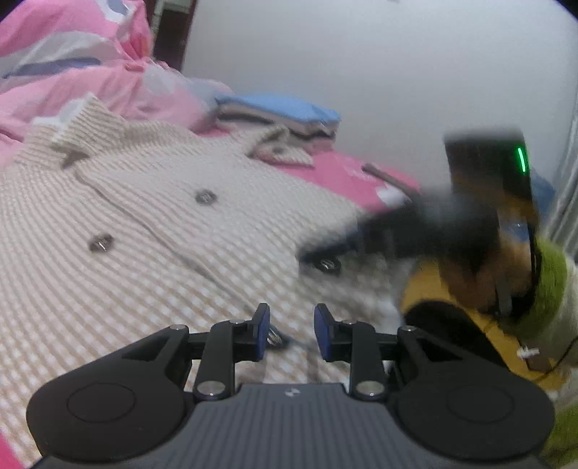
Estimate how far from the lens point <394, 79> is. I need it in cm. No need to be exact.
118 cm.

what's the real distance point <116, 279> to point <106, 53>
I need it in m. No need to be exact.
About 0.62 m.

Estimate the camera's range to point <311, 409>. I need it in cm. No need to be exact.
It's about 5 cm away.

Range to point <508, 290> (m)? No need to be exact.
Depth: 0.18 m.

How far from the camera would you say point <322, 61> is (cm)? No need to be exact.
129 cm or so.

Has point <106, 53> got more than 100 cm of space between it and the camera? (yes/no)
no

